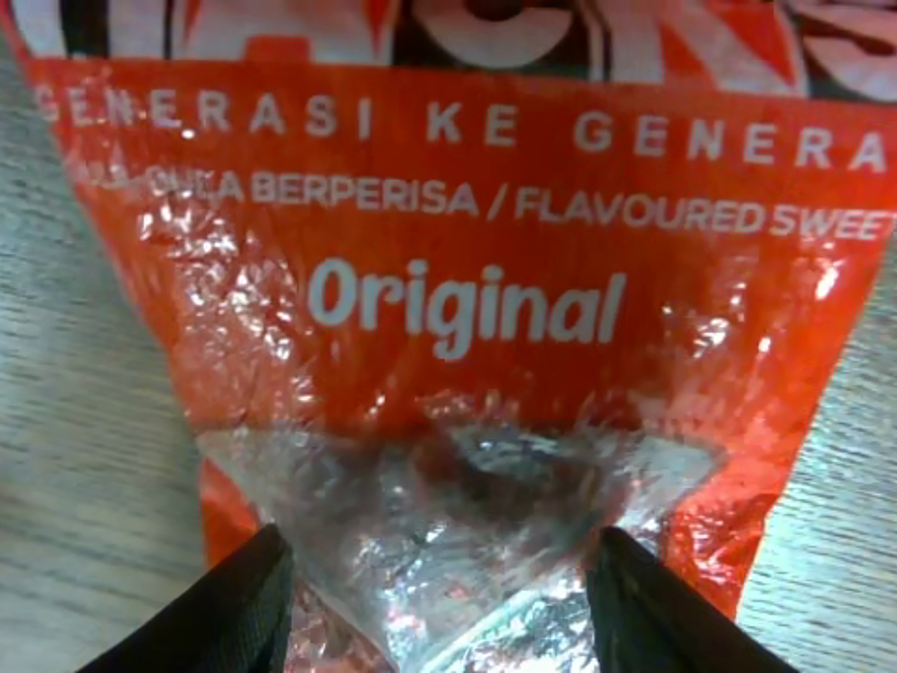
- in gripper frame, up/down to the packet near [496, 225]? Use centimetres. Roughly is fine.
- 5 cm up
